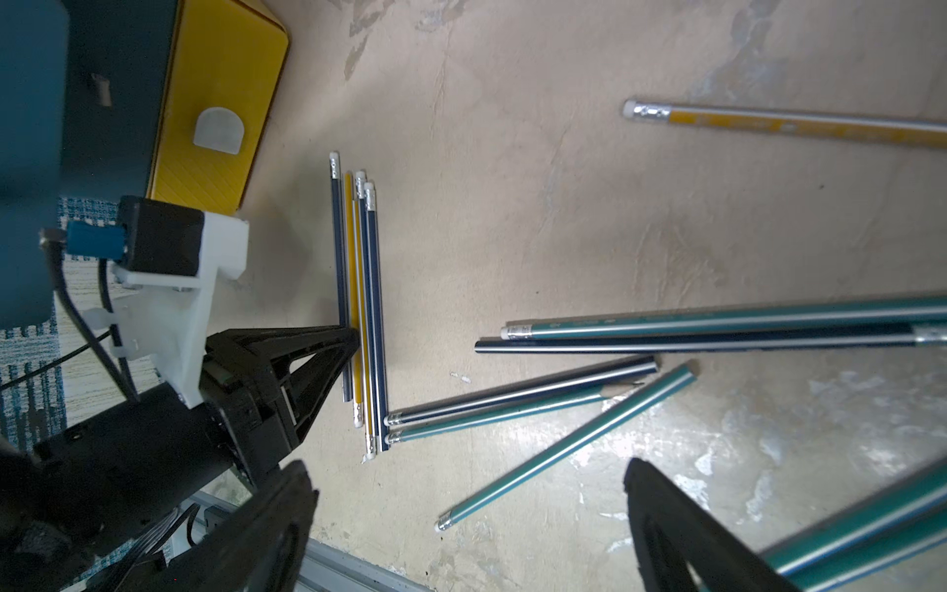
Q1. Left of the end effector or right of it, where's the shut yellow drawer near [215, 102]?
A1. left

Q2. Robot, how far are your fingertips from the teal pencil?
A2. 0.102m

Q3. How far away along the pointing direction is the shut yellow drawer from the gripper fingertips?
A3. 0.256m

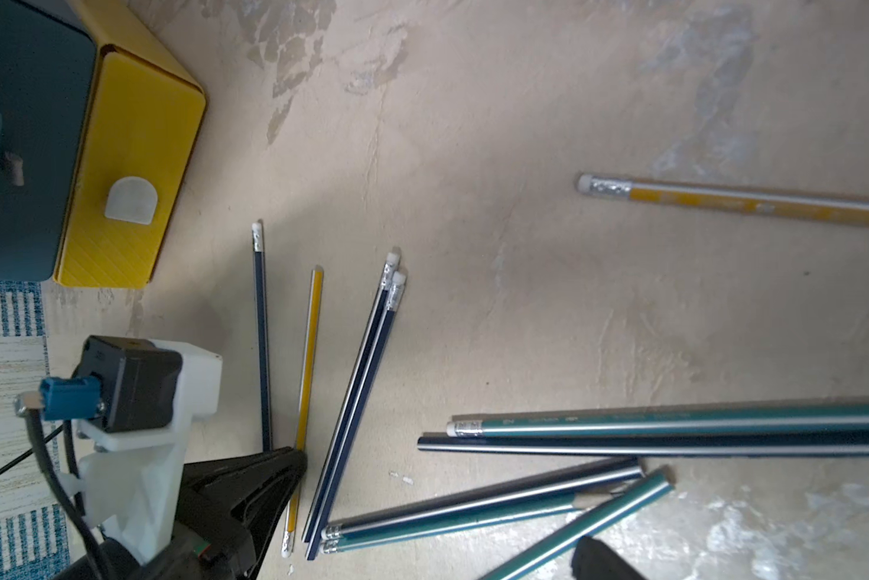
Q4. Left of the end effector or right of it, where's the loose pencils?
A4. right

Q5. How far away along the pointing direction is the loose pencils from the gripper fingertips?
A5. 0.060m

